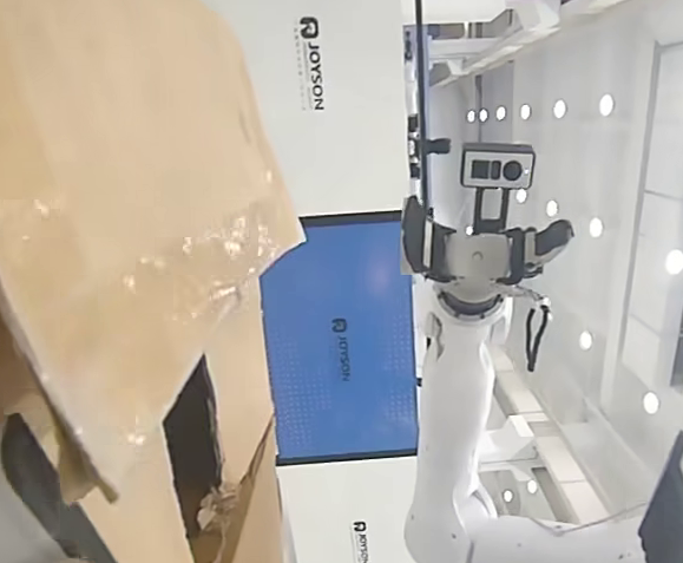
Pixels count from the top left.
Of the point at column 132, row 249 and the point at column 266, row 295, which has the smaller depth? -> The point at column 132, row 249
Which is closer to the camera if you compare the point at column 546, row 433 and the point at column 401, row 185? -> The point at column 401, row 185
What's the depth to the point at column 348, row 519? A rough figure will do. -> 3.6 metres
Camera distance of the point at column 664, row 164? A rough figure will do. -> 5.3 metres
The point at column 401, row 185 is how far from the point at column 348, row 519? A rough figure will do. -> 2.1 metres
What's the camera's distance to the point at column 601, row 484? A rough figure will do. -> 5.7 metres
